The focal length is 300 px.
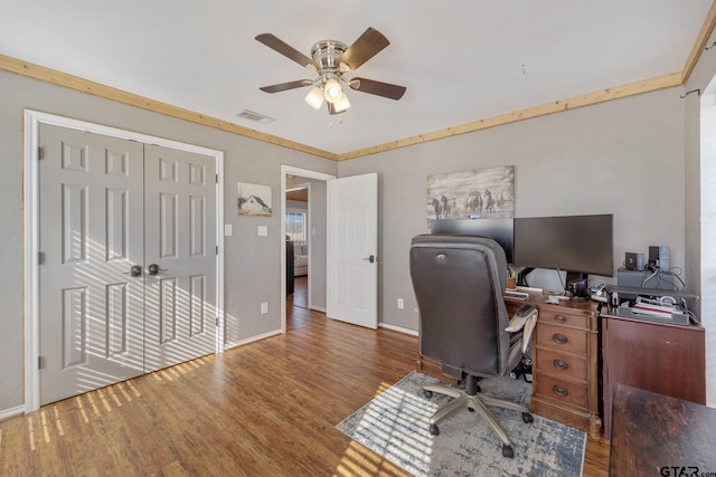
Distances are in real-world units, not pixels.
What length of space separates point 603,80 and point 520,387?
2.49m

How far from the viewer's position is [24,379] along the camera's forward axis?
6.68 feet

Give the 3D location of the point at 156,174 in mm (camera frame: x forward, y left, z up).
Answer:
(2627, 1797, 568)

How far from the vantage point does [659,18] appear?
1.61 metres

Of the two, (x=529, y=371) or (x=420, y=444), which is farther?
(x=529, y=371)

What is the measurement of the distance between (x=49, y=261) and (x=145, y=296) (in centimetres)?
68

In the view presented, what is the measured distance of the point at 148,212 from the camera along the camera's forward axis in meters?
2.58

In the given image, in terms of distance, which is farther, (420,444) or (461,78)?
(461,78)

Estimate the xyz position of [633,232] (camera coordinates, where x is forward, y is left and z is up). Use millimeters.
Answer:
(2307, -2155, 44)

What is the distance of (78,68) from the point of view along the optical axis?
212cm

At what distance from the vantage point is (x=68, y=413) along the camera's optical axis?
2041 mm

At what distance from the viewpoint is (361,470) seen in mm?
1575

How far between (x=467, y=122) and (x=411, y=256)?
2.07 m

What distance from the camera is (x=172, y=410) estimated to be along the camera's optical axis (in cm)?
208

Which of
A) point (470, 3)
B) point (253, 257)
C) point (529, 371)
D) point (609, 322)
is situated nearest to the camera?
point (470, 3)

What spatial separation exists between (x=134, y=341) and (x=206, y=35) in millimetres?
2450

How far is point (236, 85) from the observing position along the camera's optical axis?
7.72 feet

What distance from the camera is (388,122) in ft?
10.3

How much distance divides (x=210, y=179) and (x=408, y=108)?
209 centimetres

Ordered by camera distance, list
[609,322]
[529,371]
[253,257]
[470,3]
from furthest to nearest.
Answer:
[253,257] > [529,371] > [609,322] > [470,3]

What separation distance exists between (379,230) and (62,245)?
3.05 meters

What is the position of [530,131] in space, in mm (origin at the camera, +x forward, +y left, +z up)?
(2779, -1628, 1011)

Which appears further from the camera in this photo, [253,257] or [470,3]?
[253,257]
